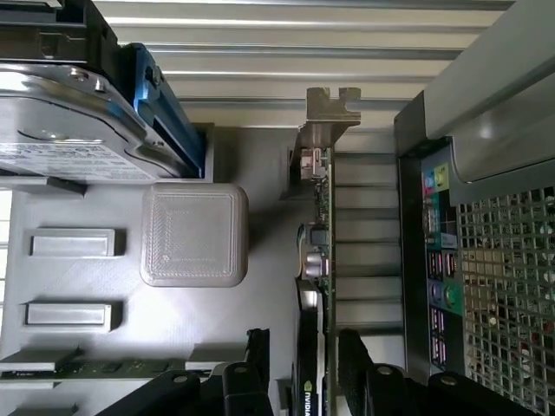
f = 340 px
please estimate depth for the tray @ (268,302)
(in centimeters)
~22.9 centimeters.
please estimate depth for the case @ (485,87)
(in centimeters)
~14.0 centimeters.
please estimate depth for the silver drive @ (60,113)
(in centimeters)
~10.3 centimeters.
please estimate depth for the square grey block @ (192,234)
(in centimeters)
~9.1 centimeters.
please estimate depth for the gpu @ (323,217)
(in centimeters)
~17.0 centimeters.
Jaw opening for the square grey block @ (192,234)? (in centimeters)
~2.9 centimeters.
